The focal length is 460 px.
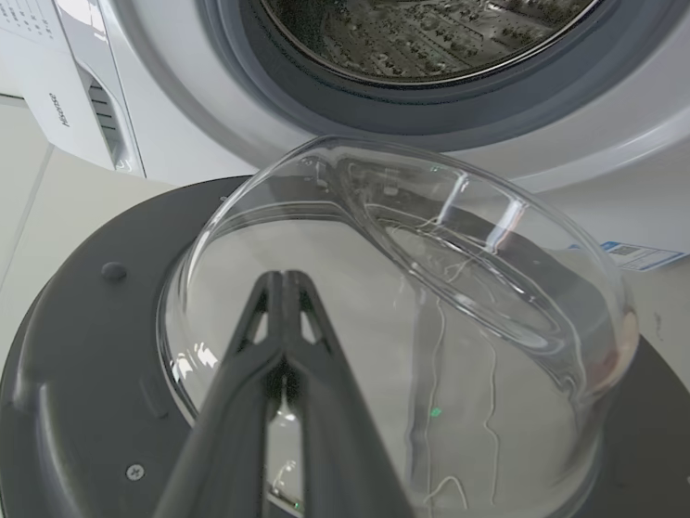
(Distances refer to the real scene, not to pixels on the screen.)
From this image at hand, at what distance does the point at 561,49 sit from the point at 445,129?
0.116m

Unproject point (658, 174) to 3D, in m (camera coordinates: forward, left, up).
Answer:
(0.482, -0.299, 0.082)

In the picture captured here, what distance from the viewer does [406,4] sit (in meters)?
0.720

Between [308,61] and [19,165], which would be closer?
[308,61]

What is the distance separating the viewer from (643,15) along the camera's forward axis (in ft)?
1.133

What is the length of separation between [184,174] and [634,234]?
1.805 feet

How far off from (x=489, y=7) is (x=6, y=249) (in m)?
1.284

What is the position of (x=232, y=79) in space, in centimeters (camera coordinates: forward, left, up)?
(42.0, 10.6, 16.9)

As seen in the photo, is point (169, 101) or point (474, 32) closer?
point (169, 101)

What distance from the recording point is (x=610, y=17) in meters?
0.371

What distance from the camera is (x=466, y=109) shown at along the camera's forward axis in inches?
19.22

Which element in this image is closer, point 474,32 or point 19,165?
point 474,32

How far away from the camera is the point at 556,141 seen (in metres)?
0.472

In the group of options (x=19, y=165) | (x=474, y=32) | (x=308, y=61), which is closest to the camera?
(x=308, y=61)

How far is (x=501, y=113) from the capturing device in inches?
18.24

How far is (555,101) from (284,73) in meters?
0.244

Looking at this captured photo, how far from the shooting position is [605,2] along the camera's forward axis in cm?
37.0

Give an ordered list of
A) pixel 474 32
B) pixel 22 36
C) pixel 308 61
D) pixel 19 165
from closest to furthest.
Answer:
pixel 22 36, pixel 308 61, pixel 474 32, pixel 19 165

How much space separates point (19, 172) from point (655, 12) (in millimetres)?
1498

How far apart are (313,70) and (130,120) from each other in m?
0.199

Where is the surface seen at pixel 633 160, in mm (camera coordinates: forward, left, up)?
(466, -268, 93)

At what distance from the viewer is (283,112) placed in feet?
1.515

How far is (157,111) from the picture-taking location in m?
0.441
